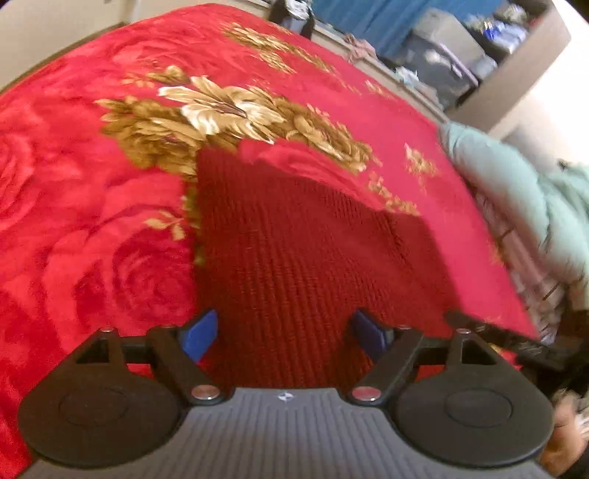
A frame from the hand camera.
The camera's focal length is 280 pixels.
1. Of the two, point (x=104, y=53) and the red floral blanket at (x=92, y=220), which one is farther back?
point (x=104, y=53)
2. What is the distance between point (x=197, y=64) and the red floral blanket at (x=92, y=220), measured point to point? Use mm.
420 mm
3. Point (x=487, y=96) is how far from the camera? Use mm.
1742 mm
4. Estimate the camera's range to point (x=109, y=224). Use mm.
204 mm
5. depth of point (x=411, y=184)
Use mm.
617 mm
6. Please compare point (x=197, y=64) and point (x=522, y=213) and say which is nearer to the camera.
point (x=197, y=64)
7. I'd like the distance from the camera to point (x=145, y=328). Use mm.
178 mm
